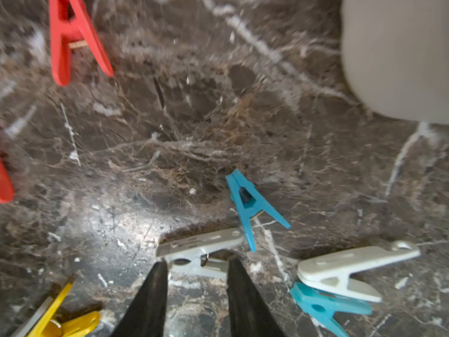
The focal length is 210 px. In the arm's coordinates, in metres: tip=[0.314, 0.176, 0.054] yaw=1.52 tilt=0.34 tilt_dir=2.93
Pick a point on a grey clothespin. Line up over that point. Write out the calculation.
Grey clothespin: at (199, 249)
Spot straight below the gripper: (194, 232)
Error right in the picture ≈ 0.002 m
Error up in the picture ≈ -0.006 m
Picture right, in the arm's axes = (cos(yaw), sin(yaw)) = (cos(1.52), sin(1.52)) = (0.051, 0.999)
Picture up, in the arm's axes = (-sin(yaw), cos(yaw)) = (-0.999, 0.051)
Move = error right × picture right + error up × picture up = 0.002 × (0.051, 0.999) + (-0.006) × (-0.999, 0.051) = (0.006, 0.002) m
Goal = tip + move = (0.314, 0.176) + (0.006, 0.002) = (0.320, 0.178) m
Length of the move = √(0.006² + 0.002²) = 0.006 m
Lined up already (within 0.02 m)? 0.006 < 0.02, so yes
